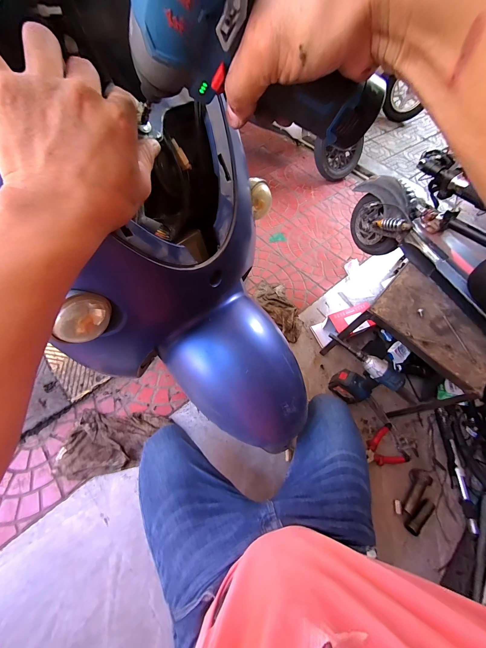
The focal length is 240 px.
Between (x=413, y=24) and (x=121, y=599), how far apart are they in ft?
3.662

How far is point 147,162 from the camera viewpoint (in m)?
0.239

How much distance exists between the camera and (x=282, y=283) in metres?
1.207

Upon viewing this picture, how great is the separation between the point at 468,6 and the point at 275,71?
0.095m

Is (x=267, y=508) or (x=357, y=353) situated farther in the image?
(x=357, y=353)

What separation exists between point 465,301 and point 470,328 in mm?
86

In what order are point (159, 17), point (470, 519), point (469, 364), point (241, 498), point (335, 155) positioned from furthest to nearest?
1. point (335, 155)
2. point (470, 519)
3. point (469, 364)
4. point (241, 498)
5. point (159, 17)

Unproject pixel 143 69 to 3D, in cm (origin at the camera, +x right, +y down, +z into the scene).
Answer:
(-7.4, -19.0, 17.9)

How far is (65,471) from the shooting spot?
74.2 centimetres

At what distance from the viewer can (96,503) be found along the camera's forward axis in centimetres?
71.6

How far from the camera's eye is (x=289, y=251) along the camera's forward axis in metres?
1.342

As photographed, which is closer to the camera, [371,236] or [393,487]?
[393,487]

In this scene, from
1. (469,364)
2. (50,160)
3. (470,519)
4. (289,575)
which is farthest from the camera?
(470,519)

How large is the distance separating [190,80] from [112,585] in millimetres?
1061

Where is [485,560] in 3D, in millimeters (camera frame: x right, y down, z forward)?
(780, 761, 771)

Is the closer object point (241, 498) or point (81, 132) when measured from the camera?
point (81, 132)

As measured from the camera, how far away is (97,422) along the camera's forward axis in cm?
80.6

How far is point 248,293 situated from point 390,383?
2.239 ft

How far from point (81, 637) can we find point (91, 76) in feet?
3.653

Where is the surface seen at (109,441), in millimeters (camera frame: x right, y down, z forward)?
(-436, 383, 783)

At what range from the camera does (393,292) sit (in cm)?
76.0

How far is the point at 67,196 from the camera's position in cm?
17.6

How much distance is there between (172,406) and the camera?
0.865 meters
